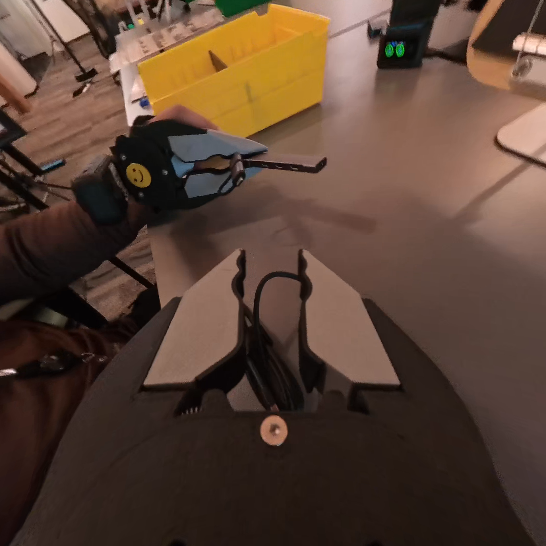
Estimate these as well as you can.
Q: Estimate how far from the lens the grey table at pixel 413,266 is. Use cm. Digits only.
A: 22.5
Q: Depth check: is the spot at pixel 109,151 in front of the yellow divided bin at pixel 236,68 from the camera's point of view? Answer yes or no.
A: no
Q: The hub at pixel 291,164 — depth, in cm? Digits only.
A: 21.6
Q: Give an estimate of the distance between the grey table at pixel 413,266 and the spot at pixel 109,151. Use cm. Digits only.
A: 296.6
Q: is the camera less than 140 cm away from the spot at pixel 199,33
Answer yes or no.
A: yes
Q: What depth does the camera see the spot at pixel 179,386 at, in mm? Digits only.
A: 62
